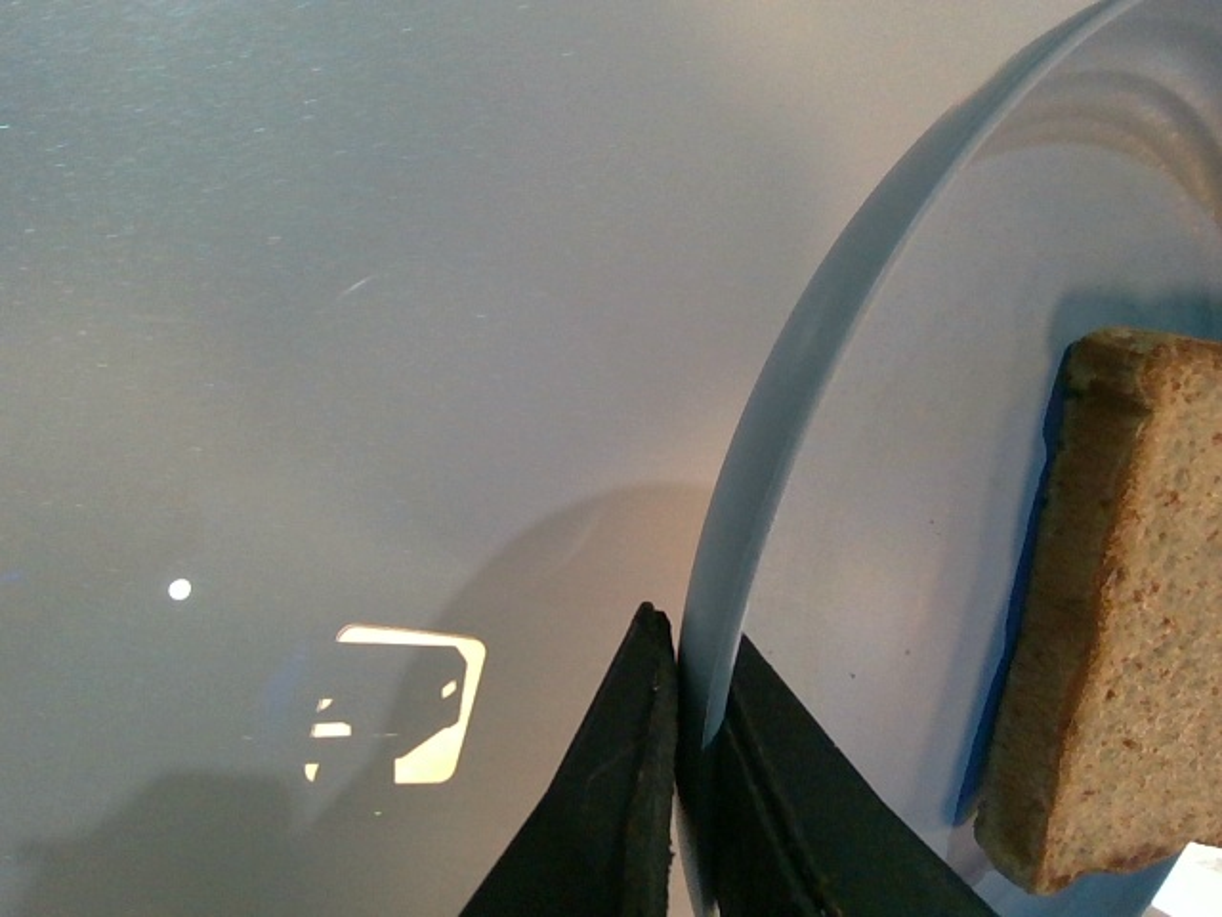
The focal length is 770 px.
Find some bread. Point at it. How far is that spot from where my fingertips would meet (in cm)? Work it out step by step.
Where the fingertips would meet: pixel (677, 630), depth: about 10.2 cm
Bread: pixel (1129, 631), depth: about 13.7 cm
Ahead = object depth - fingertip depth = 13.7 - 10.2 = 3.5 cm
Right of the fingertips: about 8.5 cm
Down from the fingertips: about 0.8 cm
Total distance = sqrt(ahead^2 + right^2 + down^2) = sqrt(3.5^2 + 8.5^2 + 0.8^2) = 9.2 cm
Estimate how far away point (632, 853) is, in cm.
6.3
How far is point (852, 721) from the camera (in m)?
0.130
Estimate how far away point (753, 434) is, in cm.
8.3
